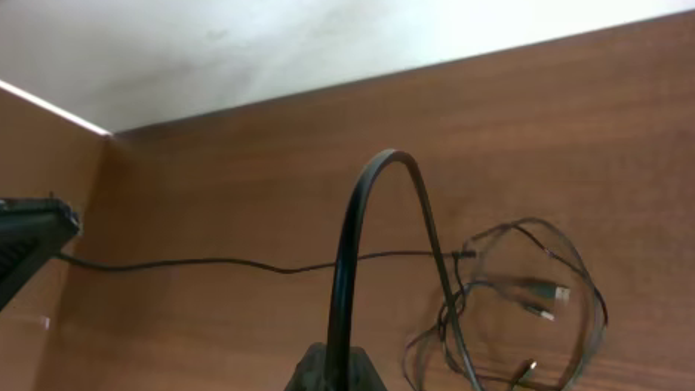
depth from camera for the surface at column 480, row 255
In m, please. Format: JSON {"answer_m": 0.572}
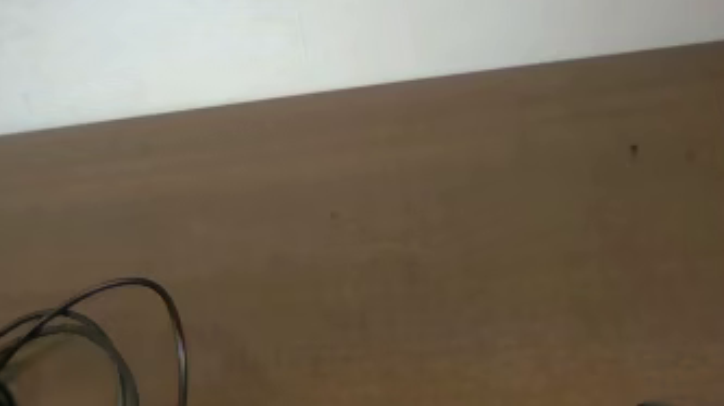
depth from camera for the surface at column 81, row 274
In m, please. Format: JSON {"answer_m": 0.434}
